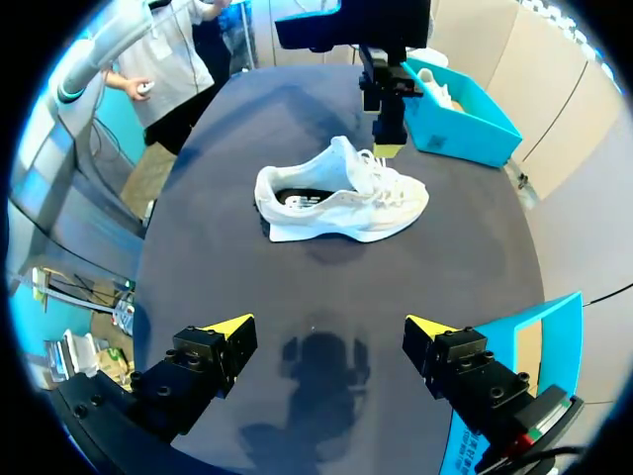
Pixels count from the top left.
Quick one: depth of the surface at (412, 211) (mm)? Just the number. 317
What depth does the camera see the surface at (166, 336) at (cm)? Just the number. 27.0
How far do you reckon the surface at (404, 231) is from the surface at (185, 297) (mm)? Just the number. 417
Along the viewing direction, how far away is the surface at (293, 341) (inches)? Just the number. 11.3
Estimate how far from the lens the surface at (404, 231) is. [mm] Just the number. 359
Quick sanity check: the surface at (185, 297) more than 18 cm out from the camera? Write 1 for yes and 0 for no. 1
